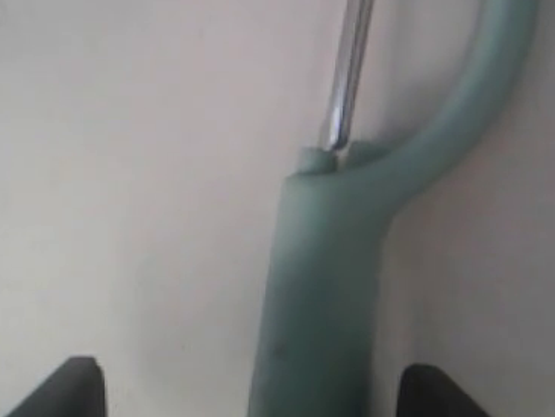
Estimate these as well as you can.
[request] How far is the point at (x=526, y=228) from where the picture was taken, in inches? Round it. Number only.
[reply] 5
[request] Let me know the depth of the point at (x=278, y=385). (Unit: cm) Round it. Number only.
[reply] 12
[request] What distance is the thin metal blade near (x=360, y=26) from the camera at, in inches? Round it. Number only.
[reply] 5
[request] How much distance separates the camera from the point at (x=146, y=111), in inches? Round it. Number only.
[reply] 5
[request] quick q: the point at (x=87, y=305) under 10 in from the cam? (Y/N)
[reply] Y.
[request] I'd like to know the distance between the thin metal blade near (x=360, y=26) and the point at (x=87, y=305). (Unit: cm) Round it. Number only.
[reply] 7
